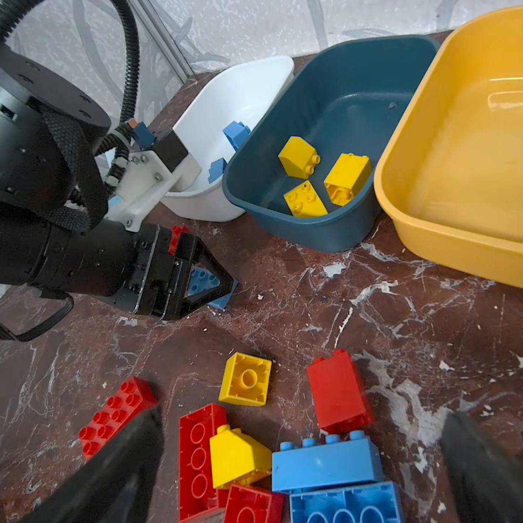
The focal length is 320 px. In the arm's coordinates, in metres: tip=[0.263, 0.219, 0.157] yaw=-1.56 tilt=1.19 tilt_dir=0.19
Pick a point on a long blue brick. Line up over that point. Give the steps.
Long blue brick: at (339, 463)
Spot straight below the gripper: (377, 469)
Offset right in the picture ≈ -0.021 m
Offset up in the picture ≈ 0.003 m
Picture right, in the arm's axes = (cos(yaw), sin(yaw)) = (cos(-1.56), sin(-1.56)) = (0.011, -1.000)
Picture up, in the arm's axes = (-sin(yaw), cos(yaw)) = (1.000, 0.011)
Move = offset right × picture right + offset up × picture up = -0.021 × (0.011, -1.000) + 0.003 × (1.000, 0.011) = (0.003, 0.021) m
New position = tip + move = (0.263, 0.219) + (0.003, 0.021) = (0.266, 0.240) m
Length of the move = √(0.003² + 0.021²) = 0.021 m
Lined up before the move (within 0.02 m)? 0.021 ≥ 0.02, so no
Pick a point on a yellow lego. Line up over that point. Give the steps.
Yellow lego: at (345, 181)
Spot straight below the gripper: (377, 469)
Offset right in the picture ≈ 0.007 m, ignoring height (the point only appears left of the landing spot because of the viewpoint)
Offset up in the picture ≈ 0.215 m
Picture right, in the arm's axes = (cos(yaw), sin(yaw)) = (cos(-1.56), sin(-1.56)) = (0.011, -1.000)
Picture up, in the arm's axes = (-sin(yaw), cos(yaw)) = (1.000, 0.011)
Move = offset right × picture right + offset up × picture up = 0.007 × (0.011, -1.000) + 0.215 × (1.000, 0.011) = (0.215, -0.005) m
New position = tip + move = (0.263, 0.219) + (0.215, -0.005) = (0.478, 0.214) m
Length of the move = √(0.215² + (-0.005)²) = 0.215 m
Lined up before the move (within 0.02 m)? 0.215 ≥ 0.02, so no
